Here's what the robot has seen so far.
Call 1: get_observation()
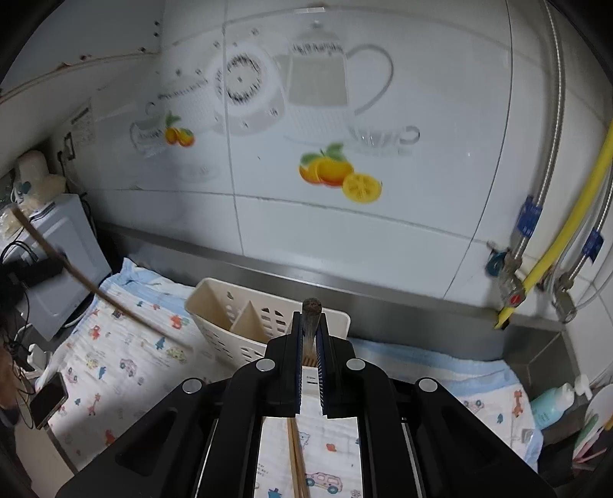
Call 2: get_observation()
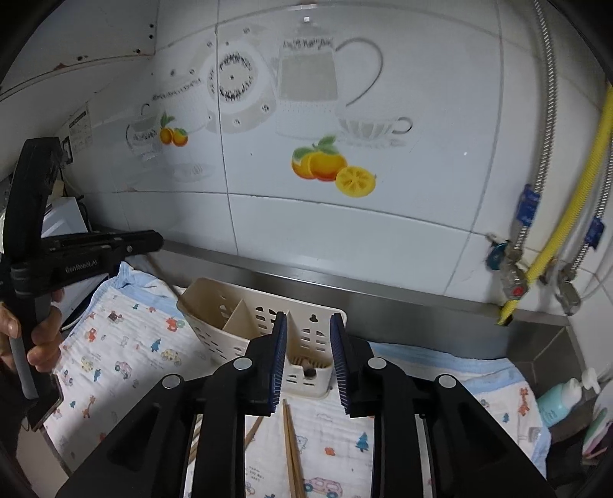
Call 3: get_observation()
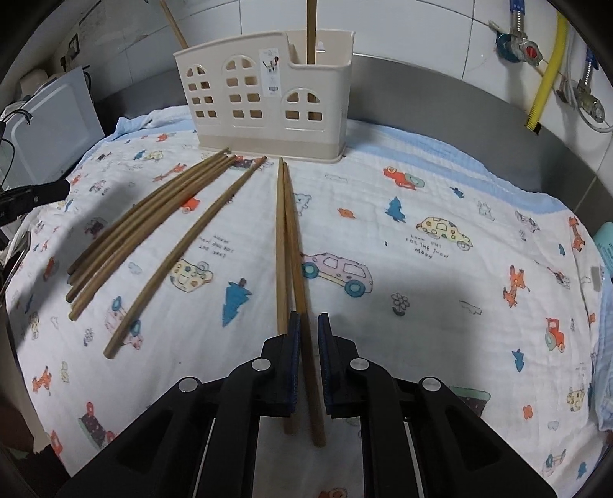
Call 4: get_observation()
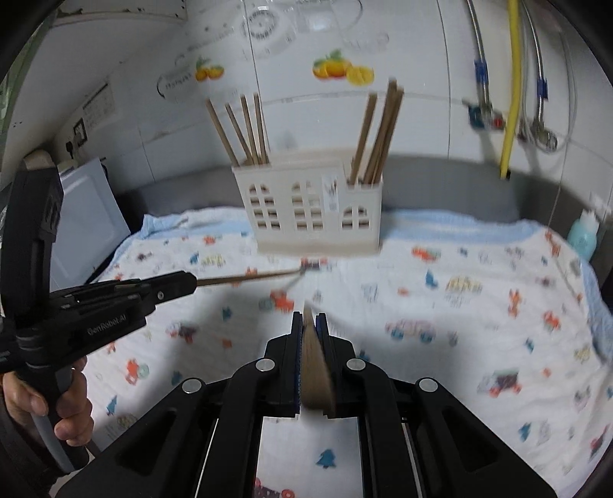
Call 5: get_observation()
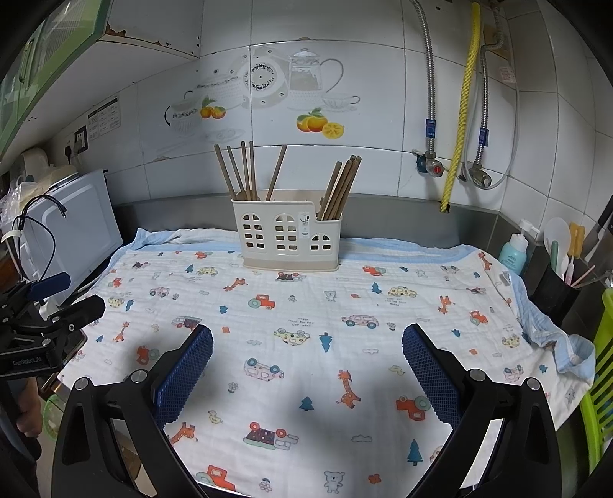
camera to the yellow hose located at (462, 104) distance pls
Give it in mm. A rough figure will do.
324 millimetres
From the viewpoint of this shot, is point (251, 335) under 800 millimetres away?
yes
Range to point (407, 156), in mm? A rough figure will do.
457 millimetres
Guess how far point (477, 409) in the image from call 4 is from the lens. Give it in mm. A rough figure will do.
143 millimetres
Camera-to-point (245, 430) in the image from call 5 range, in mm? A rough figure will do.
206 millimetres
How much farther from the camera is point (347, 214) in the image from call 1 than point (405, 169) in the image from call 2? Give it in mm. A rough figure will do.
60 millimetres
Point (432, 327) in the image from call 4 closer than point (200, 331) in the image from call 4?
yes
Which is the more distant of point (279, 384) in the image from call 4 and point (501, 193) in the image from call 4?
point (501, 193) in the image from call 4
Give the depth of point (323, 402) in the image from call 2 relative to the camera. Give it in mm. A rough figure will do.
295 millimetres
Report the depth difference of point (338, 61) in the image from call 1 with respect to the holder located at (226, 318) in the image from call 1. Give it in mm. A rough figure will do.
-160 millimetres
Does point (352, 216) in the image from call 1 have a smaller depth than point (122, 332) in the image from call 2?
yes
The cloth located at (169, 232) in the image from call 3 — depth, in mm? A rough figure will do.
183 millimetres
